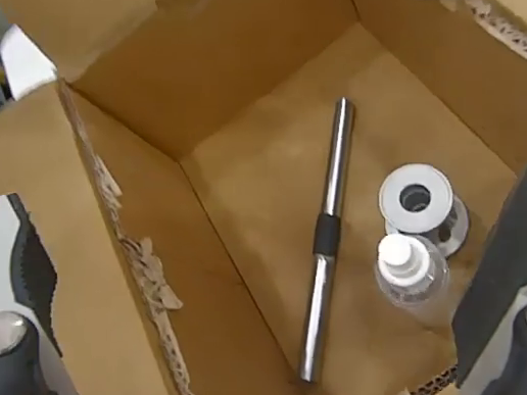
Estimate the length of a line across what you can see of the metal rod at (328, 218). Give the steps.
True size ~ 21.9 cm
Endpoints: (308, 383), (344, 98)
Size in the image = sqrt((344 - 308)**2 + (383 - 98)**2) = 287 px
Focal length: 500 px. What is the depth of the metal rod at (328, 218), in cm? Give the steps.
Distance = focal length * true size / size in the image = 500 * 21.9 / 287 = 38.2 cm
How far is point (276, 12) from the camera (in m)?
0.411
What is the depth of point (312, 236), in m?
0.397
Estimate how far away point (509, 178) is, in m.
0.355
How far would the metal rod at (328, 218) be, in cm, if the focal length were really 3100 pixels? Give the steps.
Distance = focal length * true size / size in the image = 3100 * 21.9 / 287 = 236.6 cm
